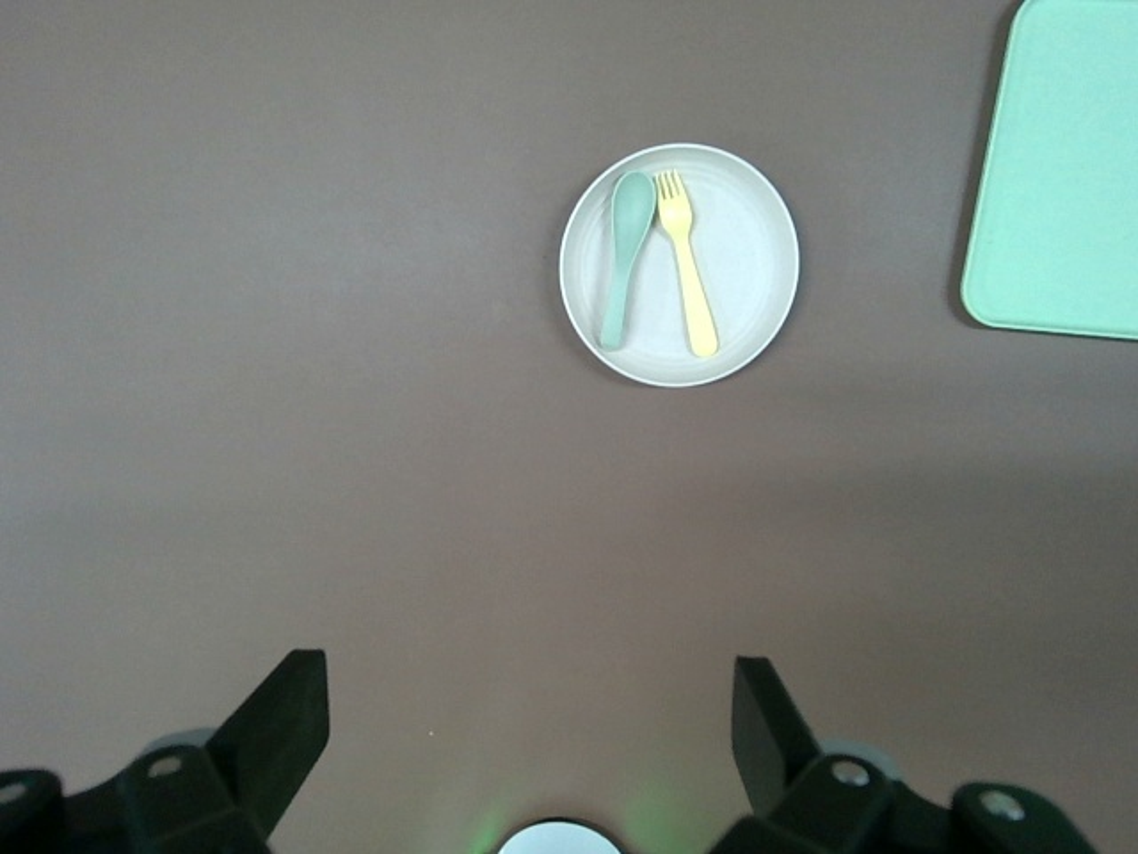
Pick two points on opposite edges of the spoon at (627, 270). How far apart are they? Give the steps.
Actual size ≈ 14.2 cm
Edges: (621, 343), (636, 173)
Size in pixels = √((636 - 621)² + (343 - 173)²) = 171 px
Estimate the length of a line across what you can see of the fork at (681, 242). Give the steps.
Actual size ≈ 15.9 cm
Edges: (665, 171), (708, 355)
Size in pixels = √((708 - 665)² + (355 - 171)²) = 189 px
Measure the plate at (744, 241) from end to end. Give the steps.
Actual size ≈ 20.3 cm
Edges: (679, 145), (679, 386)
Size in pixels = 386 - 145 = 241 px
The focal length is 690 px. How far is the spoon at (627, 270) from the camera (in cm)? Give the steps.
Depth = focal length × actual size / size in pixels = 690 × 14.2 / 171 = 57.3 cm
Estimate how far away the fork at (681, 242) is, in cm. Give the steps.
Depth = focal length × actual size / size in pixels = 690 × 15.9 / 189 = 58.0 cm
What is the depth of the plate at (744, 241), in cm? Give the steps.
Depth = focal length × actual size / size in pixels = 690 × 20.3 / 241 = 58.1 cm
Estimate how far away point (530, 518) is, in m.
0.651
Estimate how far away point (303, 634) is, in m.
0.688
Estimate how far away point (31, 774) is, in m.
0.103
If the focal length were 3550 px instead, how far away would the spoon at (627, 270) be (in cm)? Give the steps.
Depth = focal length × actual size / size in pixels = 3550 × 14.2 / 171 = 294.8 cm
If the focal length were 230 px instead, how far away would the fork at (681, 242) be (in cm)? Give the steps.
Depth = focal length × actual size / size in pixels = 230 × 15.9 / 189 = 19.3 cm
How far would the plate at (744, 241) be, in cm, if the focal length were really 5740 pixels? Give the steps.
Depth = focal length × actual size / size in pixels = 5740 × 20.3 / 241 = 483.5 cm
